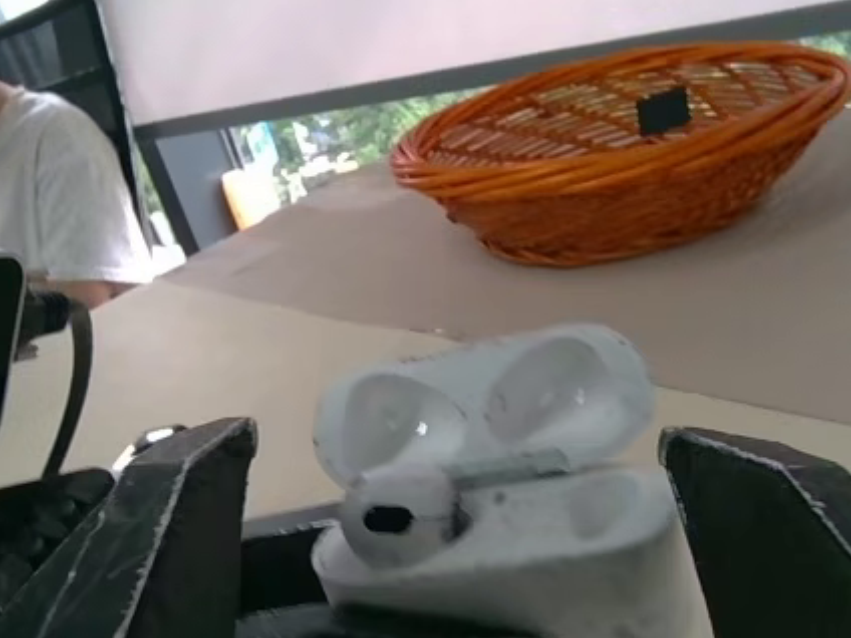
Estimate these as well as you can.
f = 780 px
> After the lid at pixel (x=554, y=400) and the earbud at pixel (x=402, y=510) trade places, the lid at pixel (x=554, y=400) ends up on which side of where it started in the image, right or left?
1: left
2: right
1
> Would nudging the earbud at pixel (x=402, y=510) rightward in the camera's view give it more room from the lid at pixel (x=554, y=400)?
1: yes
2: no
2
